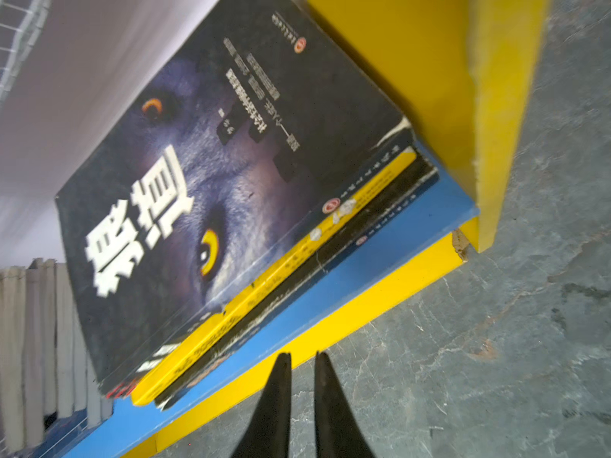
<question>What distance is pixel (576,236) from the camera at?</question>
<answer>7.6 inches</answer>
<question>If you stretched a string from pixel (576,236) straight to pixel (577,416), how long would it be?</question>
<answer>4.5 inches</answer>
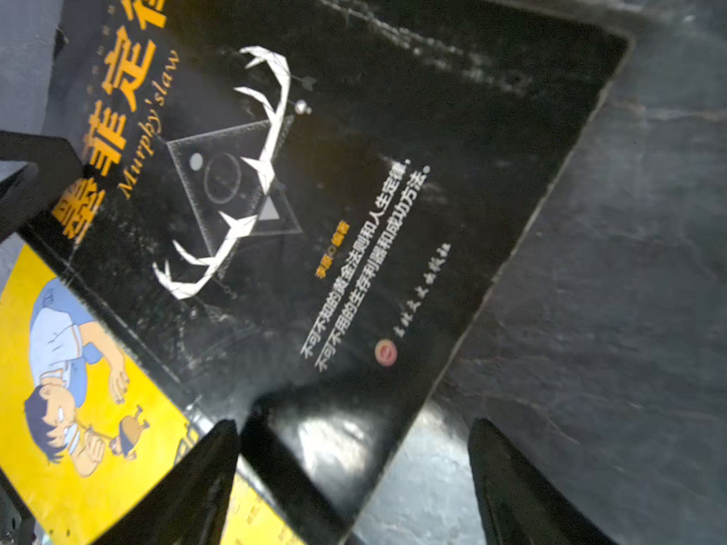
<question>What distance is pixel (545,63) from the camera at?</question>
<answer>2.8 inches</answer>
<question>If you stretched a string from pixel (545,63) straight to pixel (13,381), how long would it be?</question>
<answer>10.0 inches</answer>
